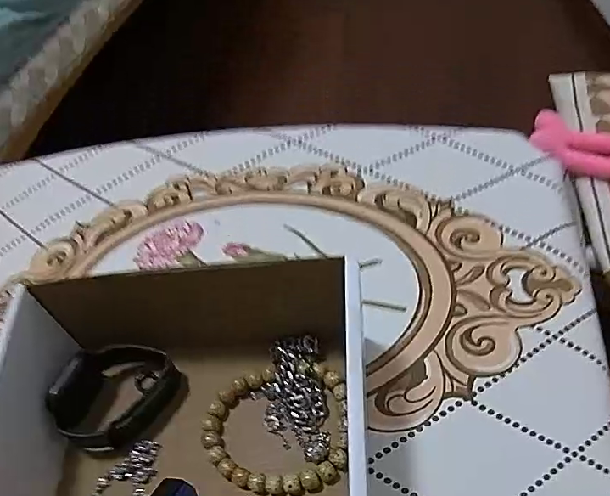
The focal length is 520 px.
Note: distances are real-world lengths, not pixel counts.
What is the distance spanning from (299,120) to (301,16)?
54.5 centimetres

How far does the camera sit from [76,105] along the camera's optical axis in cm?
136.2

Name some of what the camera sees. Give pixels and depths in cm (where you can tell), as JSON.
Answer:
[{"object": "black wristband", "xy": [114, 398], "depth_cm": 27.4}, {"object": "small silver chain", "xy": [125, 479]}, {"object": "wooden bead bracelet", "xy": [276, 479]}]

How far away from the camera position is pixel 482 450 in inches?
8.91

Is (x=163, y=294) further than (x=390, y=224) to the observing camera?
No

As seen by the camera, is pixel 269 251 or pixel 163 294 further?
pixel 269 251

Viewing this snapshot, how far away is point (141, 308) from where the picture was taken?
0.842 feet

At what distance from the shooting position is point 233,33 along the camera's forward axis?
147.1cm

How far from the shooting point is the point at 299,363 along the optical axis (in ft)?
0.859

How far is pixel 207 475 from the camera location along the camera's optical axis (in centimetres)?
23.9

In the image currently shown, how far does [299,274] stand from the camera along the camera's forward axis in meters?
0.235

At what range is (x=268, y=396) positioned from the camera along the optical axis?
10.21 inches

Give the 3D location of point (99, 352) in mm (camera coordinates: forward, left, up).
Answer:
(269, 115, -52)

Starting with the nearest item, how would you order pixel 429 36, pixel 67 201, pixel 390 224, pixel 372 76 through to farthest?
pixel 390 224, pixel 67 201, pixel 372 76, pixel 429 36

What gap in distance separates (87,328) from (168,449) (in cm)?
8.1

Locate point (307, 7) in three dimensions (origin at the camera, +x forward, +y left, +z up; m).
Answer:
(1.527, 0.022, 0.757)

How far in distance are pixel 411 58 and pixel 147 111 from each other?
2.201ft

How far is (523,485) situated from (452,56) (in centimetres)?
123.5
